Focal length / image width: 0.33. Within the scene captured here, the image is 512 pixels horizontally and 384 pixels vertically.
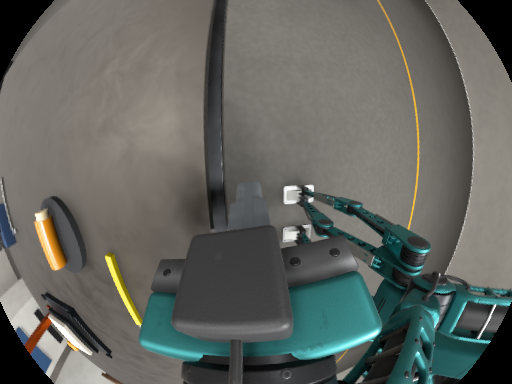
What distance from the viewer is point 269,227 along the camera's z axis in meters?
0.05

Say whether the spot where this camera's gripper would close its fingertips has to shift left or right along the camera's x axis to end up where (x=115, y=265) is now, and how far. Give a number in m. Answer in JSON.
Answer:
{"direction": "left", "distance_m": 0.168}

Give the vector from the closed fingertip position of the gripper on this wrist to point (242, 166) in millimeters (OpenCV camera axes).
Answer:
(-75, -154, 831)

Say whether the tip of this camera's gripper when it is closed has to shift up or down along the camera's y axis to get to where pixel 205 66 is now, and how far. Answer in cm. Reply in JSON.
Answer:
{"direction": "up", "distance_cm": 12.2}

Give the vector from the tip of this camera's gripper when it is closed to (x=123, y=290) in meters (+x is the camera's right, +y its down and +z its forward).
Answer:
(-0.171, 0.128, -0.013)

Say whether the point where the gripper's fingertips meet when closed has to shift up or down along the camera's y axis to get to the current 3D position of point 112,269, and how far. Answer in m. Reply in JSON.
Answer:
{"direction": "down", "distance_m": 0.093}

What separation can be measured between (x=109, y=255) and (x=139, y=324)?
136 mm

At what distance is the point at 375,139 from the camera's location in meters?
1.09

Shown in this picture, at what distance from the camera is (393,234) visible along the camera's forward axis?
1.100ft

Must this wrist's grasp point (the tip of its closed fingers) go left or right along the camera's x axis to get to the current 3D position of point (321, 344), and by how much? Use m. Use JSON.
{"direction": "right", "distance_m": 0.025}

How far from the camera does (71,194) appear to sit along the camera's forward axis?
12.0 cm

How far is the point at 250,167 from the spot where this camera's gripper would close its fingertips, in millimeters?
853

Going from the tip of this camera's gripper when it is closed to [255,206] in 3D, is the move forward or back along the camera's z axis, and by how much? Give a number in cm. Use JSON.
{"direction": "back", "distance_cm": 4.2}

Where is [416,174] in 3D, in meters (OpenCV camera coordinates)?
(1.810, -0.197, 1.268)

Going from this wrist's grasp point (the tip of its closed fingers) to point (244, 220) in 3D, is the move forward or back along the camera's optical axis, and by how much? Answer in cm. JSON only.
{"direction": "back", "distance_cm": 5.1}

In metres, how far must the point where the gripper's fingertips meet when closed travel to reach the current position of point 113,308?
0.31

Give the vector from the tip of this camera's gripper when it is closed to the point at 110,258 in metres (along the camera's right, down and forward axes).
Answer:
(-0.167, 0.077, -0.024)

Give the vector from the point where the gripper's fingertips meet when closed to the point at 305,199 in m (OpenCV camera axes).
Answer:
(0.298, 0.042, 0.804)

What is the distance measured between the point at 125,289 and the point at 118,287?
0.45 inches
